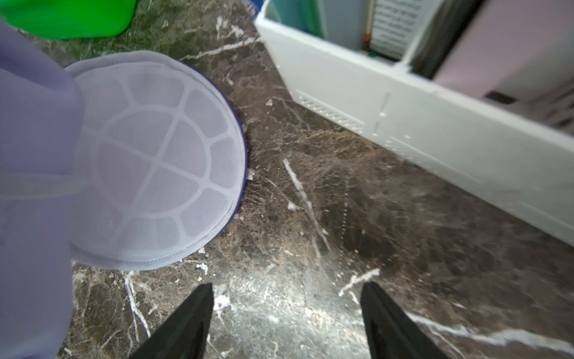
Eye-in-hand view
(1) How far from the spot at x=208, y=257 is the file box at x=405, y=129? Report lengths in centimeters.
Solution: About 20.0cm.
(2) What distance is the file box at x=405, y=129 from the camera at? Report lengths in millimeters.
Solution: I'd estimate 125mm.
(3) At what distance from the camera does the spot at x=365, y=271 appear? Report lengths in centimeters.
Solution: The camera is 16.5cm from the spot at x=365, y=271.
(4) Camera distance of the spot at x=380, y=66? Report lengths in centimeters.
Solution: Looks like 9.2cm.
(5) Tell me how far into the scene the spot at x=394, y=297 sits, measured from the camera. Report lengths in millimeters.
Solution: Estimated at 158mm.
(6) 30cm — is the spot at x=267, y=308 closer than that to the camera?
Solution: Yep
